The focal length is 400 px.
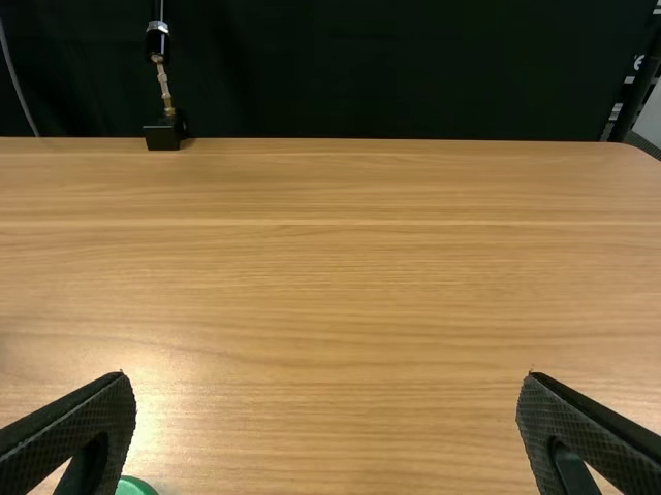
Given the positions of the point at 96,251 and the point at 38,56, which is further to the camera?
the point at 38,56

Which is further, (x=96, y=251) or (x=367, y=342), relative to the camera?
(x=96, y=251)

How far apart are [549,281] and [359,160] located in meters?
0.288

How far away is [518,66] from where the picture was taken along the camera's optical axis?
0.734m

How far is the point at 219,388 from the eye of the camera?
0.852 ft

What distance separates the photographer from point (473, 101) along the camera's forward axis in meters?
0.773

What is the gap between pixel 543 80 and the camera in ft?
2.472

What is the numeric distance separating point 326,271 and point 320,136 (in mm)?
520

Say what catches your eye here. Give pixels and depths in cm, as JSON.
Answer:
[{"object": "dark curtain", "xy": [362, 72], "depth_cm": 73.7}]

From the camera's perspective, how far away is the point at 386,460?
0.223 metres

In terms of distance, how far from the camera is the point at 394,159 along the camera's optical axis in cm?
54.7

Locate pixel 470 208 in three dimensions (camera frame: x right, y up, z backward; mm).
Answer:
(162, 45, -443)

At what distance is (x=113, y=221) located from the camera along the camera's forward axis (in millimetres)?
418

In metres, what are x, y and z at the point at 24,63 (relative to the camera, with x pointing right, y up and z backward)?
(-0.543, 0.338, -0.719)

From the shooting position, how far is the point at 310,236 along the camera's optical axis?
0.398 m

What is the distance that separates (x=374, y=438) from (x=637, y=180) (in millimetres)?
498

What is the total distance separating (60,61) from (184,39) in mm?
235

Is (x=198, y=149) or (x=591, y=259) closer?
(x=591, y=259)
